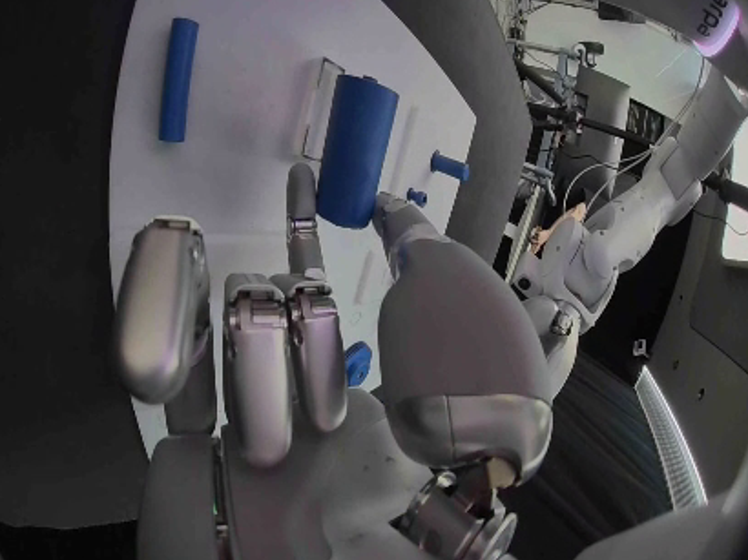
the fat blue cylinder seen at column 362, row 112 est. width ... 0.029 m.
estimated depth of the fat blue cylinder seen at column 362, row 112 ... 0.105 m.
